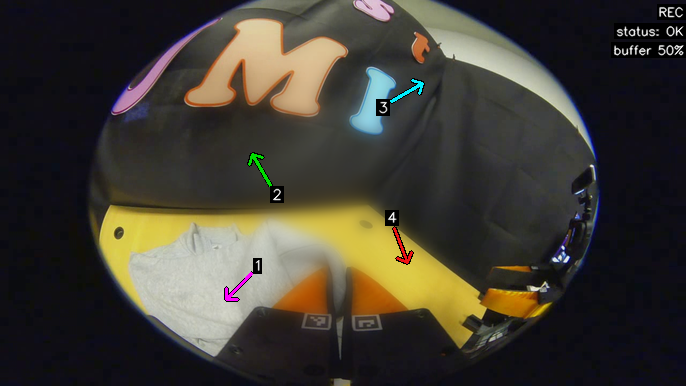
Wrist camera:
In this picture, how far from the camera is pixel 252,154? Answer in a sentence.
From the viewpoint of this photo, pixel 252,154 is 14.4 in away.

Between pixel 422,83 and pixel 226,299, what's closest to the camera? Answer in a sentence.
Of pixel 422,83 and pixel 226,299, nearest the camera position is pixel 226,299.

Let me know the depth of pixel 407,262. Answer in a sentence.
From the viewpoint of this photo, pixel 407,262 is 18.0 in away.

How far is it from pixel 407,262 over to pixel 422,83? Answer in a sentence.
The distance of pixel 407,262 from pixel 422,83 is about 31.3 in.

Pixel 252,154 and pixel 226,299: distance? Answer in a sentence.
The straight-line distance between pixel 252,154 and pixel 226,299 is 14.2 in.

